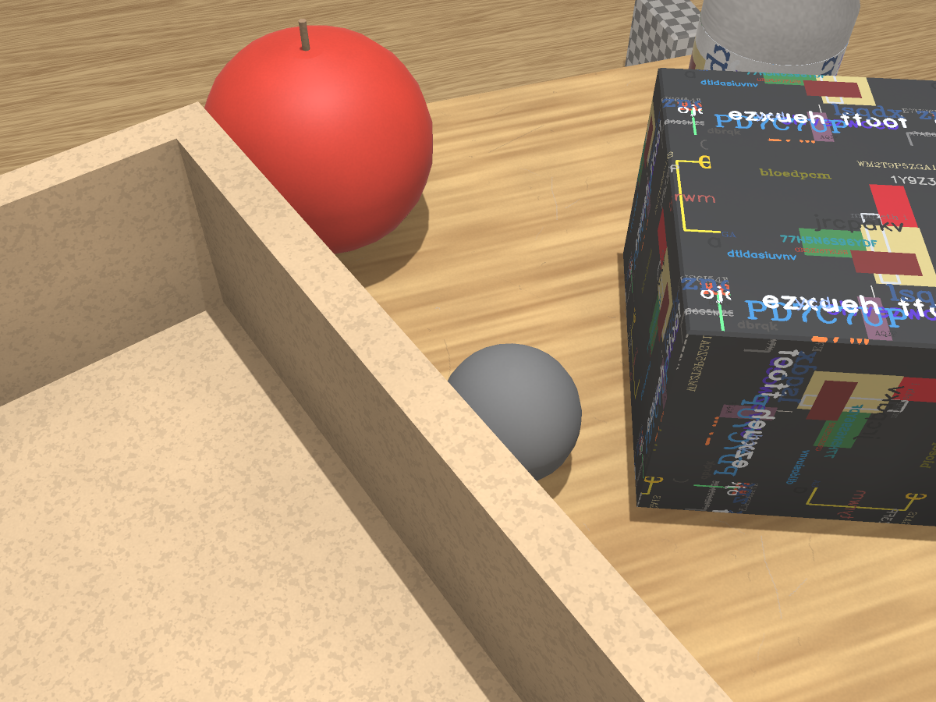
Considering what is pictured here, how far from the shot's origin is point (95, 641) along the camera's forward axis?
0.825 ft

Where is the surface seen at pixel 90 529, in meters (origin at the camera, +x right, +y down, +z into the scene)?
(-0.111, 0.053, 0.273)

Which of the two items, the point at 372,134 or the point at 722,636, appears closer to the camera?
the point at 722,636

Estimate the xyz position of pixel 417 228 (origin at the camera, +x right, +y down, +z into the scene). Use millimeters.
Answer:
(-20, -48, 362)

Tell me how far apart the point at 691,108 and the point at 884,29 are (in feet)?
6.286

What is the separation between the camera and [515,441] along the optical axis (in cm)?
25.8

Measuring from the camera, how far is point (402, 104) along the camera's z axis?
31.0cm

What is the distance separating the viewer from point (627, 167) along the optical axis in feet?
1.268

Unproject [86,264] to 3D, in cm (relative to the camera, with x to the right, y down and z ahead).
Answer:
(-11.8, -2.7, 28.6)

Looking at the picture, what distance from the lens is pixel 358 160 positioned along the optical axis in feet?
0.987

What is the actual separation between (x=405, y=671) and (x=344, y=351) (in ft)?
0.289

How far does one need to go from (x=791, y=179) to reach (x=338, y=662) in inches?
7.11

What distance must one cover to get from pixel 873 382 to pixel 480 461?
10.2 centimetres

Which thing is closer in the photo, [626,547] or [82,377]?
[626,547]

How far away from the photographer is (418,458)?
0.721ft

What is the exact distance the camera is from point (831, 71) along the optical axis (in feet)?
1.070

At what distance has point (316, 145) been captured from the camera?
295 millimetres

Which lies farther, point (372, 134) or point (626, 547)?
point (372, 134)

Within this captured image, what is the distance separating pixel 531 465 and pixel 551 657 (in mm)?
68

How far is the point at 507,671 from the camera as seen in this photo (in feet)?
0.789

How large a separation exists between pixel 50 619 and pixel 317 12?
1869 millimetres
